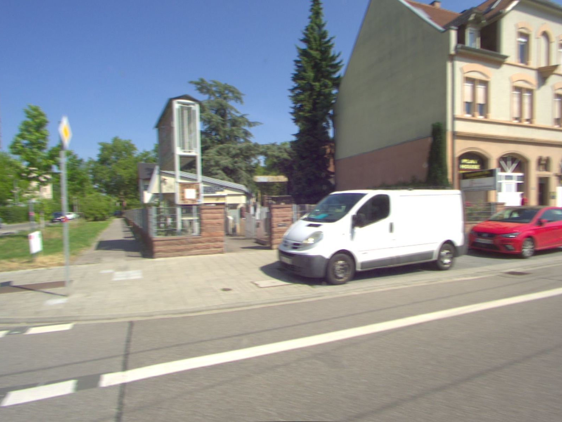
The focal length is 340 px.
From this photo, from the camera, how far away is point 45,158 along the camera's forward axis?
17397 mm

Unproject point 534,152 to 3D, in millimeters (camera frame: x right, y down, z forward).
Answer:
(15733, -3487, 20827)

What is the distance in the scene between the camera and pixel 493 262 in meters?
9.07

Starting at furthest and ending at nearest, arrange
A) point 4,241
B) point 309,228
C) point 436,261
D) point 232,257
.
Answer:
point 4,241 → point 232,257 → point 436,261 → point 309,228

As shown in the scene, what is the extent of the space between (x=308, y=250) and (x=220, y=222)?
4408 mm

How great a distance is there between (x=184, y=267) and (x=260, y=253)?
2484 millimetres

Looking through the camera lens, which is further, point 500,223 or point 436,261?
point 500,223

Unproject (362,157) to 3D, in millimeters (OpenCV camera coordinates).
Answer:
(6176, -3887, 25866)

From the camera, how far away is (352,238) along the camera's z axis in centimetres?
715

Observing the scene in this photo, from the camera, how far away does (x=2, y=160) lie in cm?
6290

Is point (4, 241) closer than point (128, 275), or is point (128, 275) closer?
point (128, 275)

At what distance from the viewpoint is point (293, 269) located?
733 cm

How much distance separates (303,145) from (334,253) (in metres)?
23.1

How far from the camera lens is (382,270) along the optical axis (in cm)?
826

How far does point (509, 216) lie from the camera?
37.9ft

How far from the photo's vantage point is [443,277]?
7.42 m

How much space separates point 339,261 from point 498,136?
17604mm

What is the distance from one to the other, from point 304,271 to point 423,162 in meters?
15.8

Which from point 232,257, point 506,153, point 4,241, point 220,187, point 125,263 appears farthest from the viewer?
point 220,187

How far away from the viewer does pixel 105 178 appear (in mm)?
81887

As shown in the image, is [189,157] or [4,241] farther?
[4,241]

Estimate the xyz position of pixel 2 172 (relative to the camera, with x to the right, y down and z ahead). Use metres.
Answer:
(-50.37, -6.63, 64.91)

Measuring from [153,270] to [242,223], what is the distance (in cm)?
831
